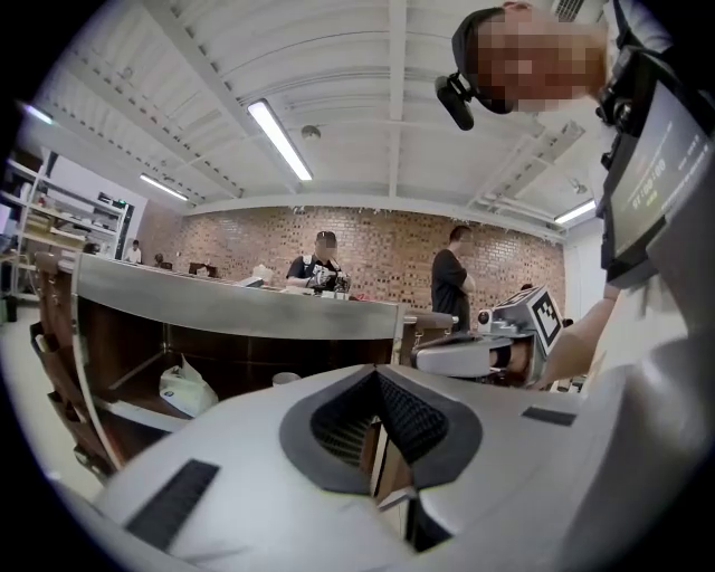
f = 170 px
Would the counter near column 251, row 302 be farther from the viewpoint than point column 257, row 202? (yes/no)
No.
What's the distance from my viewpoint to point column 295, row 249? Give it in m. Tell me briefly.
Looks like 2.31 metres.
Distance, the counter near column 251, row 302 to point column 330, row 225? Give it in m. Tell me briefly.
Close to 2.30 metres.
the depth at point column 387, row 184? Give it in m. Tell me briefly.
Approximately 2.28 metres.
